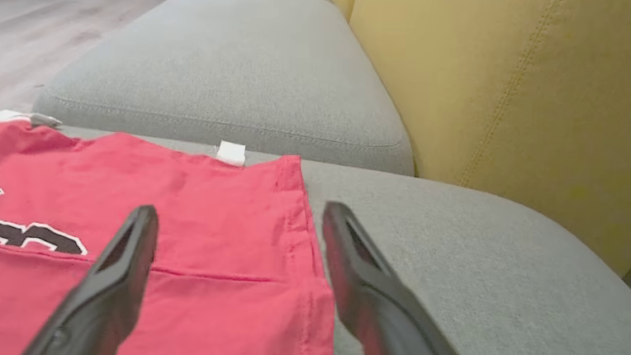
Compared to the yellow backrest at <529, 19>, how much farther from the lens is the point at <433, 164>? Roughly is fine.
approximately 12 cm
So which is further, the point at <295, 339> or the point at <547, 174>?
the point at <547, 174>
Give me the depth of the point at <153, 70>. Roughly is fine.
approximately 57 cm
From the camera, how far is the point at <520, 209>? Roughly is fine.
approximately 45 cm
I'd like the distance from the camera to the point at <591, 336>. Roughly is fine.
approximately 29 cm
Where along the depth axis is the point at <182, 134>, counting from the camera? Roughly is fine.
approximately 52 cm
